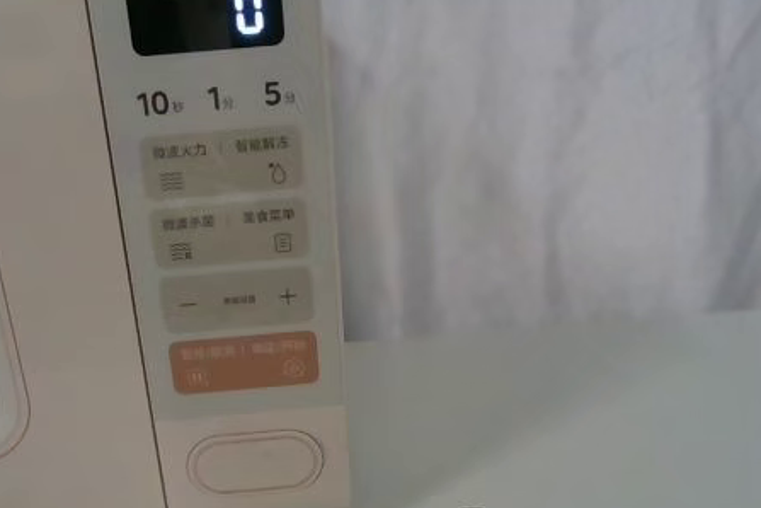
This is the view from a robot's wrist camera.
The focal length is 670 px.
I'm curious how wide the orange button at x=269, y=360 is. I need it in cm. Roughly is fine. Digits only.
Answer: 2
